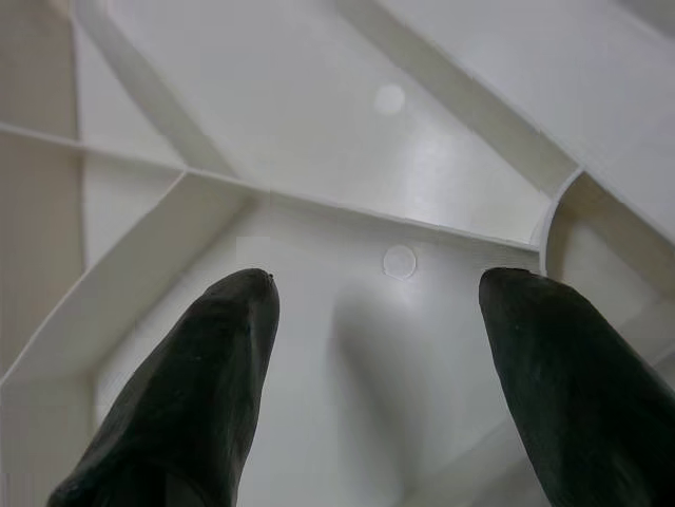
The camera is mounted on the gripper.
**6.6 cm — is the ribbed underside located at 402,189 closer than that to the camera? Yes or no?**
no

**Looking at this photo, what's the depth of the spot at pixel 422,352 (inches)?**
About 4.9 in.

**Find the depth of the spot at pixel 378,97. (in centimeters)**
It's roughly 14.3 cm from the lens.

